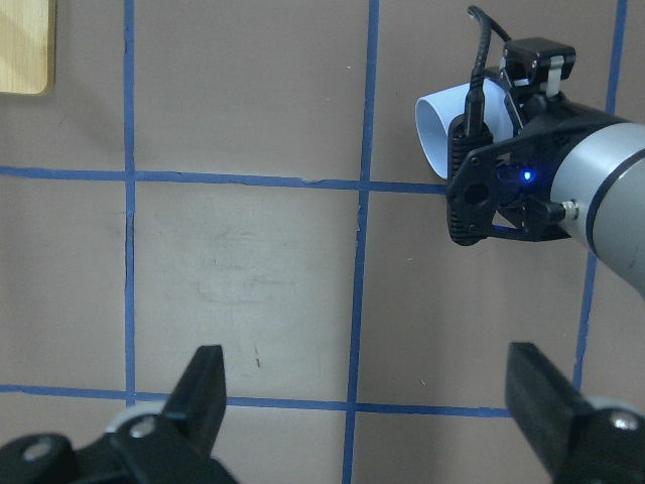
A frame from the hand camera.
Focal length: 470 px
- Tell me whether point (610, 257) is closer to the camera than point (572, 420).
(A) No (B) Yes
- A
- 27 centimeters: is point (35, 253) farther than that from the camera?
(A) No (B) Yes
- B
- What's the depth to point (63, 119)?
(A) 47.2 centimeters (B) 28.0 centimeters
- A
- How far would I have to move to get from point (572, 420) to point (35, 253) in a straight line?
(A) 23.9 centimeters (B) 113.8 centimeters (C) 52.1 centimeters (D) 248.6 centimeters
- C
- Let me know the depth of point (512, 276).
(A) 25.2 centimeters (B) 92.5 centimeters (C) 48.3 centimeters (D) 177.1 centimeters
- C
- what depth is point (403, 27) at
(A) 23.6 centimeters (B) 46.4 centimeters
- B
